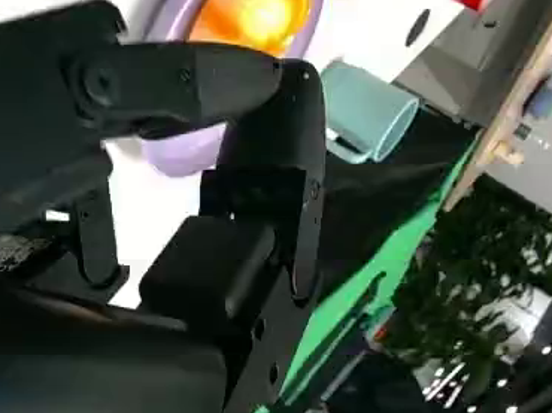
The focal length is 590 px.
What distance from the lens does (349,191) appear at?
42.51 inches

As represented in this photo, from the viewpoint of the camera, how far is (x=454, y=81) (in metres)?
2.202

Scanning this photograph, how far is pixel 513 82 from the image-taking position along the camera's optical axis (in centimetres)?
195.1

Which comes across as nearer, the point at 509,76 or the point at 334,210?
the point at 334,210

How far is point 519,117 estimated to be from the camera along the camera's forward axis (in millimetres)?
2253

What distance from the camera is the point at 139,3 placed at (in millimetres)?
326

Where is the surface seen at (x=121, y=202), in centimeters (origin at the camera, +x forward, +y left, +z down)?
(44.3, 11.9, -0.3)

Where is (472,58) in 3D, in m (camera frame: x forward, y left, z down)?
(2.139, -0.696, -0.528)

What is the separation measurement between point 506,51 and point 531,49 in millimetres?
81

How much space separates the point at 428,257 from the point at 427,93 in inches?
68.08

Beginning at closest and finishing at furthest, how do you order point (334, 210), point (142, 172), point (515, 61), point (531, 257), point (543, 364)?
point (142, 172), point (334, 210), point (515, 61), point (531, 257), point (543, 364)

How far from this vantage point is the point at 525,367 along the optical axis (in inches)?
203.40

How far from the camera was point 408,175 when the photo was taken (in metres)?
1.103

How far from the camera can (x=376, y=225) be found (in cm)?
105.7

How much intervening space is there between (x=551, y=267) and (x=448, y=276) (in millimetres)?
669

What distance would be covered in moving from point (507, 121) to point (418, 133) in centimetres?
112.8

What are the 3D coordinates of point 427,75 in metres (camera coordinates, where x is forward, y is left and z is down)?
(2.243, -0.565, -0.494)

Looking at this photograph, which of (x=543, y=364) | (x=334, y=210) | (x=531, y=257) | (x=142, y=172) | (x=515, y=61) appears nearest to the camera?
(x=142, y=172)

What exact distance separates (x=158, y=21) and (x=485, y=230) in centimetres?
367.3

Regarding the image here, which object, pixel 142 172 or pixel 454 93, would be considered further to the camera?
pixel 454 93

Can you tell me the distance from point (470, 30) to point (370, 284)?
1308 mm

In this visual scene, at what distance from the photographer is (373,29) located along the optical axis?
0.665 metres
